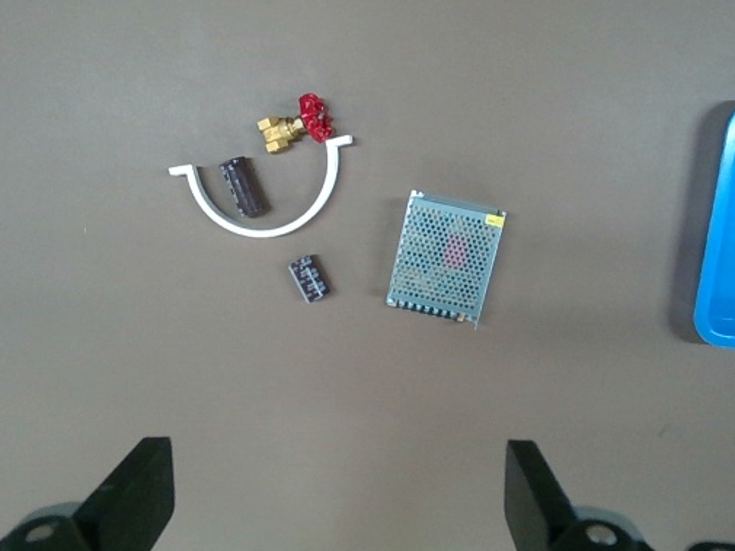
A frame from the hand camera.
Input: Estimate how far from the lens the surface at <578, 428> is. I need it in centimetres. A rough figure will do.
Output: 66 cm
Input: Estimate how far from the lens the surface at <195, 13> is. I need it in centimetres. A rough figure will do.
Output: 59 cm
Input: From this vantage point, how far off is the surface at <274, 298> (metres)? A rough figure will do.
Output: 0.65 m
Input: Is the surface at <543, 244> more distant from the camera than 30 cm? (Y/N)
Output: Y
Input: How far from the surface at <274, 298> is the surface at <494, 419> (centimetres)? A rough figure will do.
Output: 29 cm
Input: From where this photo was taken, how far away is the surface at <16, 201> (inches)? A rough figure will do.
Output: 25 in
